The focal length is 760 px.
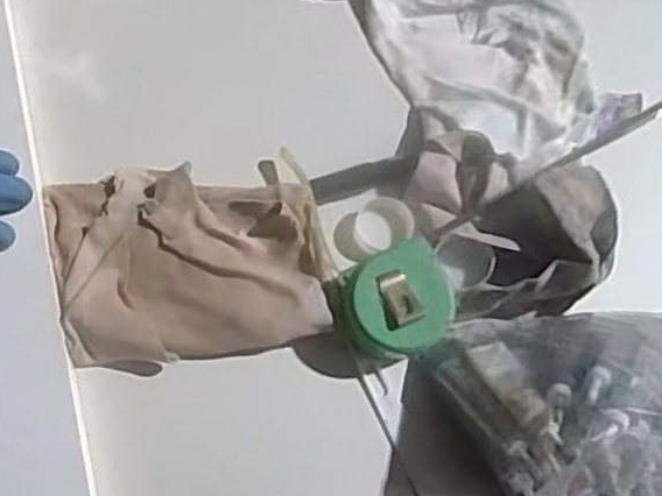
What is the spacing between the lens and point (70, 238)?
469 mm

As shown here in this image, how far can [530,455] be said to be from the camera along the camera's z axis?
1.385ft

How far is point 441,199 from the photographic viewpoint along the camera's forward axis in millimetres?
512

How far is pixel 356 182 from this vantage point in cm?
51.7

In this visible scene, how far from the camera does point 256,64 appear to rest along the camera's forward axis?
2.049ft

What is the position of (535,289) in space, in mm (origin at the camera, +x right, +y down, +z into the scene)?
(120, 26, 480)

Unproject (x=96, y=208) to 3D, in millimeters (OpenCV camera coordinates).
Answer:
(-152, -26, 477)

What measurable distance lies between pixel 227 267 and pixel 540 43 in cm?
27.6

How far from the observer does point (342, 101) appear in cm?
62.3

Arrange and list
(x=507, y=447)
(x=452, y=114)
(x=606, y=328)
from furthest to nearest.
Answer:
(x=452, y=114)
(x=606, y=328)
(x=507, y=447)

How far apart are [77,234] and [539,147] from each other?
1.002 feet

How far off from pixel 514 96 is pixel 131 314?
0.293 meters

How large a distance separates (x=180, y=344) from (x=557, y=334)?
22.6 centimetres

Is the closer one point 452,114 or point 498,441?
point 498,441

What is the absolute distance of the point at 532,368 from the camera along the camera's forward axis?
449mm

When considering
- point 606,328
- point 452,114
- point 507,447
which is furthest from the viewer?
point 452,114

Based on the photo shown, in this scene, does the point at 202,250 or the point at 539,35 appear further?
the point at 539,35

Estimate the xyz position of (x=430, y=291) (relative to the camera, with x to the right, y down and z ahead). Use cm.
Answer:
(5.7, 2.7, 46.8)

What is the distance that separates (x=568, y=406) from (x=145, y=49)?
0.412 meters

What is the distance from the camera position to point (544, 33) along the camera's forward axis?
581 mm

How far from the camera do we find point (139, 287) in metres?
0.467

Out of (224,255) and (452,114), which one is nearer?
(224,255)

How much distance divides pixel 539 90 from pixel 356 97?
0.447 ft
